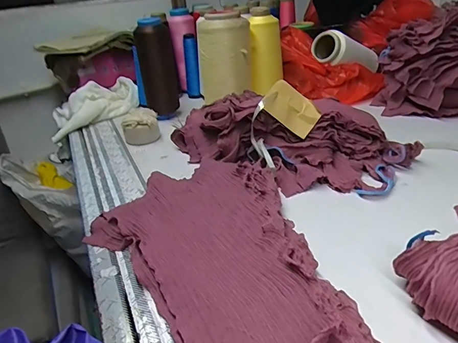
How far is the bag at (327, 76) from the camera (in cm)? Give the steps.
Opposite edges: (280, 32), (383, 87)
True span ≈ 28.9 cm
Apparent span = sqrt((383 - 280)^2 + (87 - 32)^2) = 117 px
Focal length ≈ 370 px
Distance from the camera = focal length * true span / apparent span = 370 * 28.9 / 117 = 91.4 cm
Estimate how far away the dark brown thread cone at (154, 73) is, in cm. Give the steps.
Opposite edges: (147, 17), (167, 117)
True span ≈ 23.5 cm
Apparent span = sqrt((167 - 147)^2 + (117 - 17)^2) = 102 px
Distance from the camera = focal length * true span / apparent span = 370 * 23.5 / 102 = 85.2 cm
